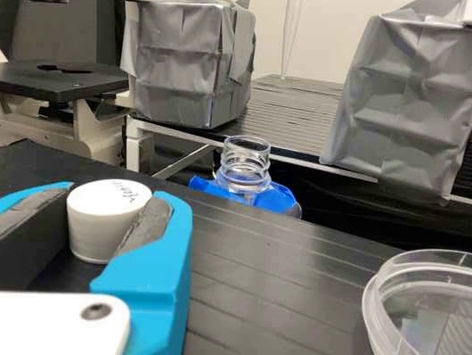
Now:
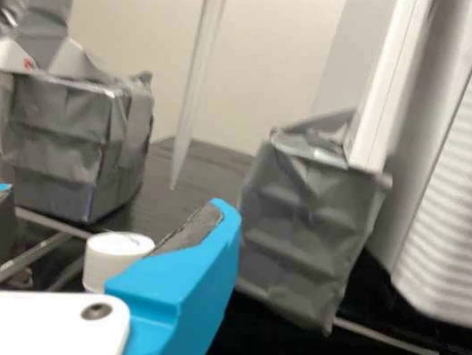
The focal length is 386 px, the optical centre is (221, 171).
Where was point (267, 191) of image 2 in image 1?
[376, 67]
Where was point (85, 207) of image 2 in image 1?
[207, 115]
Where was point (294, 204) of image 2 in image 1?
[405, 76]
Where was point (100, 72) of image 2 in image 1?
out of view
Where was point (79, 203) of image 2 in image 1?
[201, 112]
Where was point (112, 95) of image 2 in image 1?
[221, 7]
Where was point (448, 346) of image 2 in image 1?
out of view
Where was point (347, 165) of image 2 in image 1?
[461, 23]
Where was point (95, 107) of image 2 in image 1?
[207, 21]
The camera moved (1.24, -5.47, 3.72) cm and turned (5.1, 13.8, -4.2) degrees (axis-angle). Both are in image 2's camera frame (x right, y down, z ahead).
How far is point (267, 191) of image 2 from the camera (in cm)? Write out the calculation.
Match in image 1: (376, 67)
Lens distortion: small
Without the rotation = (376, 67) rotated by (-5.1, -13.8, 4.2) degrees = (279, 116)
Parallax in y = 116 - 191 = -75 px
Pixels from centre = 116 - 171 = -55 px
Depth = (focal length · move down - pixels from centre · move ahead) / parallax = (386 · (-5.47) - (-55) · 3.72) / (-75) = (-2111.42 - (-204.6)) / (-75) = -1906.82 / (-75) = 25.4 cm
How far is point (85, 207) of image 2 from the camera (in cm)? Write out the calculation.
Match in image 1: (207, 115)
Lens distortion: small
Without the rotation = (207, 115) rotated by (-5.1, -13.8, 4.2) degrees = (115, 144)
Parallax in y = 144 - 207 = -63 px
Pixels from centre = 144 - 171 = -27 px
Depth = (focal length · move down - pixels from centre · move ahead) / parallax = (386 · (-5.47) - (-27) · 3.72) / (-63) = (-2111.42 - (-100.44)) / (-63) = -2010.98 / (-63) = 31.9 cm
